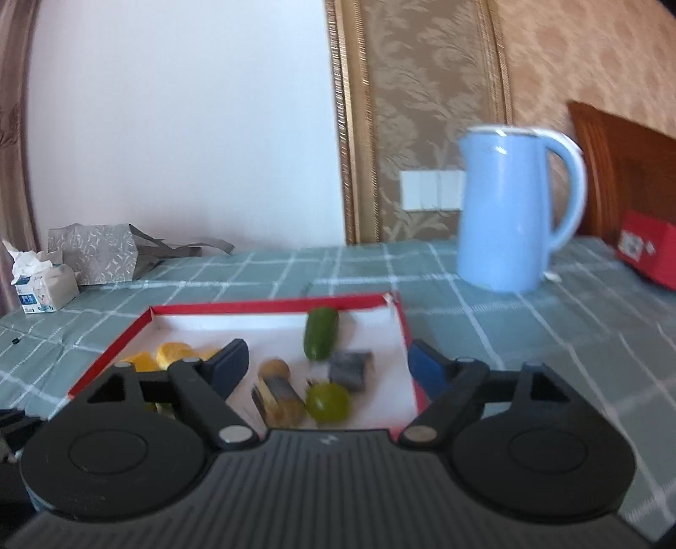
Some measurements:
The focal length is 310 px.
the spot at column 228, row 425 distance to camera ... 59 millimetres
lens-to-spot at column 125, row 174 distance ... 803 millimetres
d(the spot at column 281, row 505, the spot at column 595, row 283) ... 565 millimetres
the spot at column 276, row 292 → the spot at column 228, row 425 length ... 424 millimetres
measured depth of the spot at column 281, row 505 ... 38 millimetres
the spot at column 116, row 405 vs the spot at column 516, row 155 nearer ... The spot at column 116, row 405
